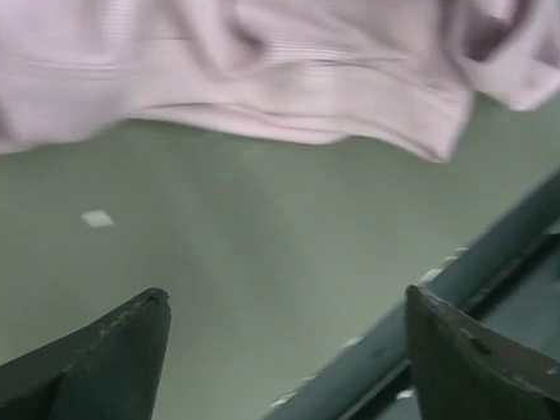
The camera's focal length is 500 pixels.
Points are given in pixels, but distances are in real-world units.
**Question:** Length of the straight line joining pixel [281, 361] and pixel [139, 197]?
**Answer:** The distance is about 0.101 m.

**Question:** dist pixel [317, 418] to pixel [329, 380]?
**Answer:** Roughly 0.021 m.

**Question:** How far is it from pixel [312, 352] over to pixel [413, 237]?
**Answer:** I'd say 0.082 m.

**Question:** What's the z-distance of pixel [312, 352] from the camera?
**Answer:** It's roughly 0.243 m from the lens.

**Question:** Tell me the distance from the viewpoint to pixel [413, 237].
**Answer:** Its depth is about 0.266 m.

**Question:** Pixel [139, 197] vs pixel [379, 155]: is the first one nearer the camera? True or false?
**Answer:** true

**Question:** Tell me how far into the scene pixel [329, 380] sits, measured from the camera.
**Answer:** Approximately 0.251 m.

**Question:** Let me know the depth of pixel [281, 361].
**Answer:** It's about 0.237 m away.

